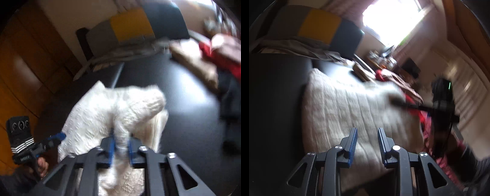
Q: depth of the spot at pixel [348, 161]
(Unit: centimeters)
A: 6.7
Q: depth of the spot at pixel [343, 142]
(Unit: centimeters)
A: 9.1
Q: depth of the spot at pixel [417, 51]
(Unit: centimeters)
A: 208.2
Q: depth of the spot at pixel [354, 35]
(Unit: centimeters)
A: 87.3
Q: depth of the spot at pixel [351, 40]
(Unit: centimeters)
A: 89.6
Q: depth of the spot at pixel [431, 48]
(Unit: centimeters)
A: 219.7
